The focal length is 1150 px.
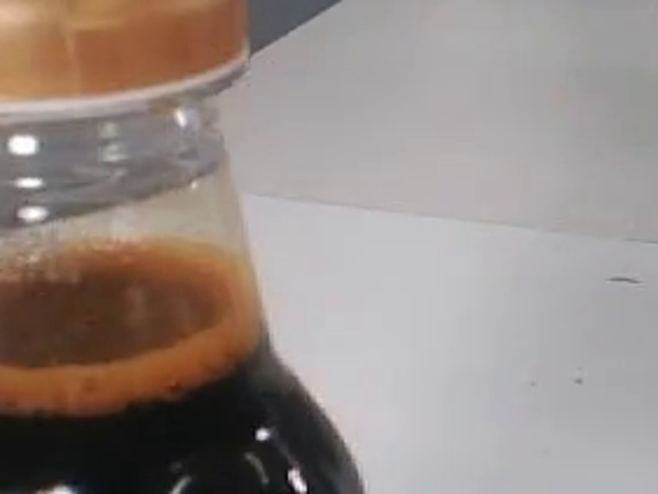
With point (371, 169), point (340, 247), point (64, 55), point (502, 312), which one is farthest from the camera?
point (371, 169)

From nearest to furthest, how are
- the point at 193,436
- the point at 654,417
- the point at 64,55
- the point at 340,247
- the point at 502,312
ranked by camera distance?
the point at 64,55
the point at 193,436
the point at 654,417
the point at 502,312
the point at 340,247

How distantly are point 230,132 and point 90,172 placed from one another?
73.3cm

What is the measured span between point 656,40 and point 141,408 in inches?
38.96

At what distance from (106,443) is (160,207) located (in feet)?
0.086

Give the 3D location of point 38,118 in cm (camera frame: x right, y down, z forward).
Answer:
(-2.8, -1.2, 10.9)

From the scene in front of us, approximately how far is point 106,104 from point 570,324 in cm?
45.5

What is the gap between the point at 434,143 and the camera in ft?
2.650

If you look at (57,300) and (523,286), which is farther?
(523,286)

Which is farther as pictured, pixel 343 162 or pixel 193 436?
pixel 343 162

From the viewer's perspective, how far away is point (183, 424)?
0.417 ft

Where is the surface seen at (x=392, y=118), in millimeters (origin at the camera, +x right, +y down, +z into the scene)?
(47, -96, 867)

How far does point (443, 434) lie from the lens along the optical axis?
46.1cm

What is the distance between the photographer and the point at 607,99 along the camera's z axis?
0.893 m

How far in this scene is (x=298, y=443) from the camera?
0.140 meters

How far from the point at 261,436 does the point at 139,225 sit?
0.030 meters

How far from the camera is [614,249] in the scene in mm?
618

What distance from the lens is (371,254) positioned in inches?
24.76

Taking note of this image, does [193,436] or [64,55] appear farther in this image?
[193,436]

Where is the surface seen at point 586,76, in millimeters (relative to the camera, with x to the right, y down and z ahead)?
(206, -137, 951)

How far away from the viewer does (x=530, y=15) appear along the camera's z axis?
116.6 centimetres

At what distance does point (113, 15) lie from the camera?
10.7 centimetres

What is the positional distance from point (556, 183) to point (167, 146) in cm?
62.6
